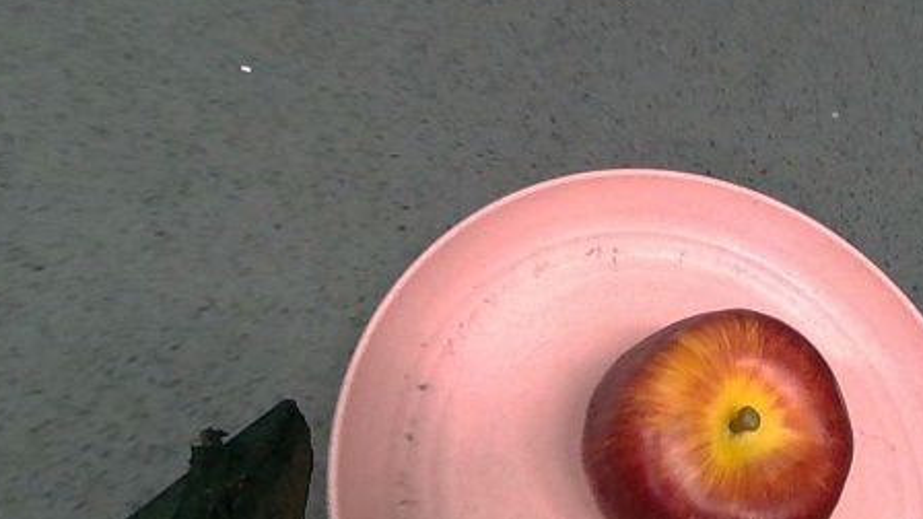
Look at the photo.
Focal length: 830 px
What about the apple, within 13 inches of the jaw tips?
Answer:
yes
